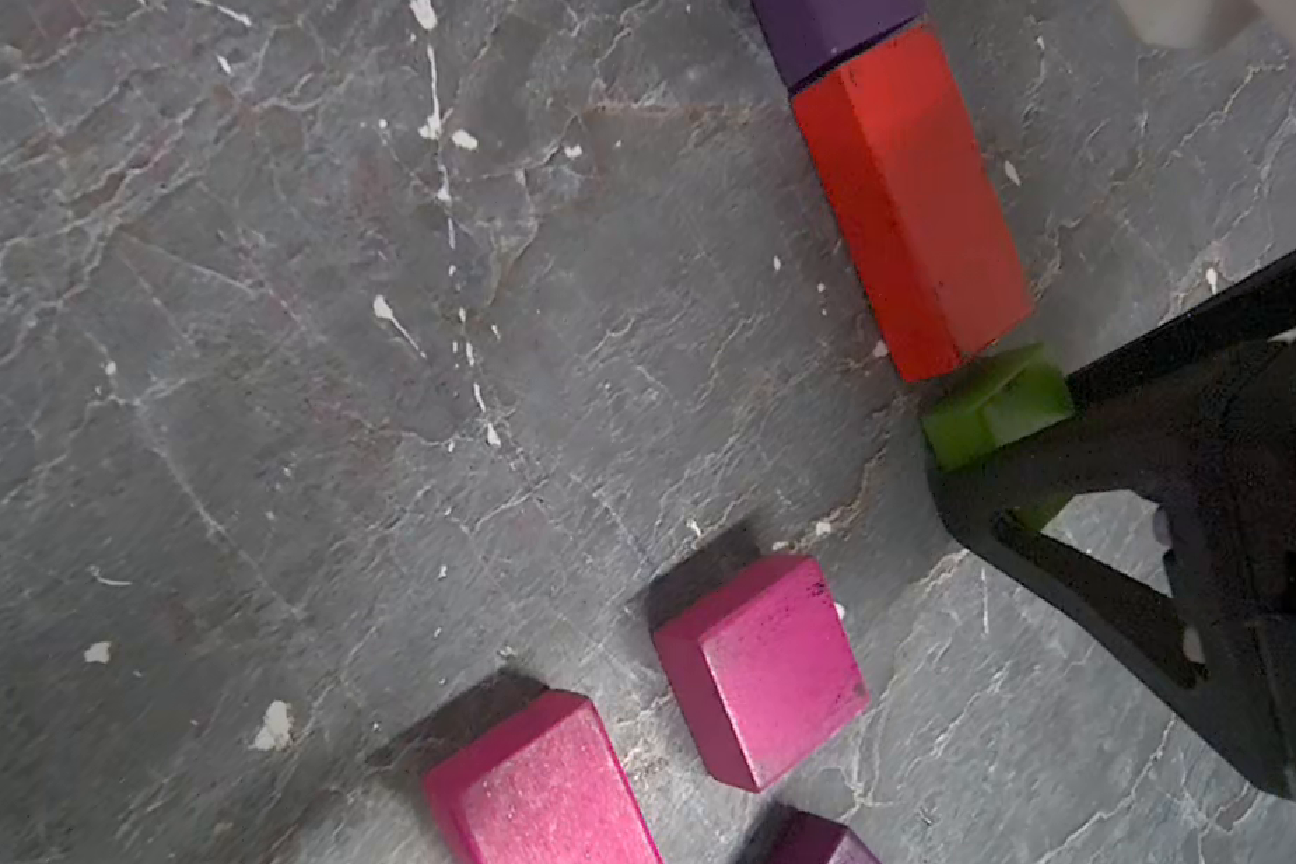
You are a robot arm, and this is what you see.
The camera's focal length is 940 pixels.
**Question:** Give your best guess for how wide the short pink block at [756, 653] is. Reply in plain English.
**Answer:** Maybe 3 cm.

**Question:** How far into the scene is the short pink block at [756, 653], counting from the camera? Reply in plain English.
**Answer:** I'd say 17 cm.

**Question:** Could you tell me how far apart the long pink block at [532, 800] and the short pink block at [756, 653] really are? Reply in plain English.
**Answer:** The distance is about 5 cm.

